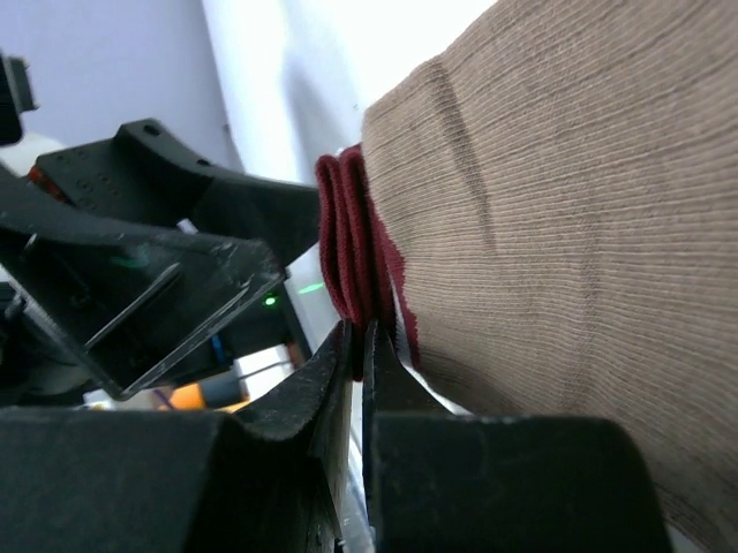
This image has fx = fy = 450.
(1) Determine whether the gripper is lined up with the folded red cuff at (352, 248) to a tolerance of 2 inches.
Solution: Yep
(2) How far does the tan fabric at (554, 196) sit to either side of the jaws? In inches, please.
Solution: 1.3 inches right
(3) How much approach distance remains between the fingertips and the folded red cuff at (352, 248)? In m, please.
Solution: 0.010 metres
